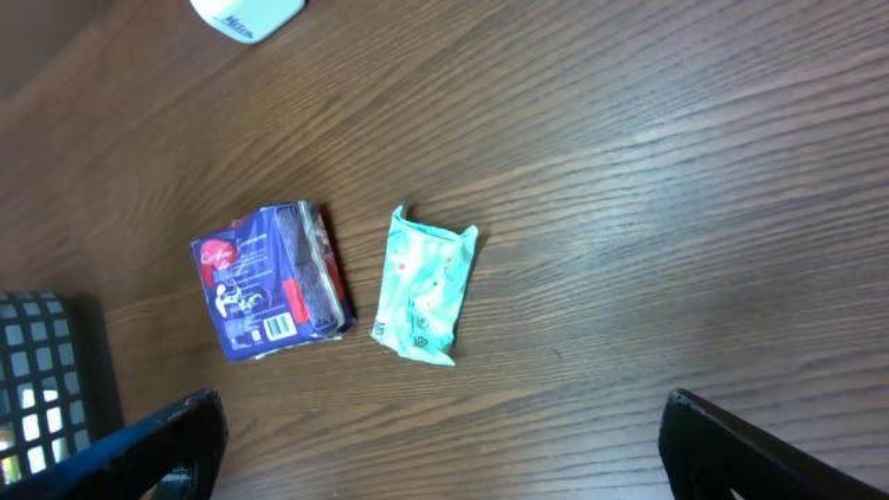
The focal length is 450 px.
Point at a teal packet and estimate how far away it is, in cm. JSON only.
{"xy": [431, 252], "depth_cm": 34.7}
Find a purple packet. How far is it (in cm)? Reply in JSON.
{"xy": [267, 261], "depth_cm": 38.1}
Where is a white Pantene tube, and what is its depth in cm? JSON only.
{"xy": [245, 20], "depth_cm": 41.8}
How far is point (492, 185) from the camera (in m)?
0.348
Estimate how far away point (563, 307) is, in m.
0.328
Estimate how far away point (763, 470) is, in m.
0.065
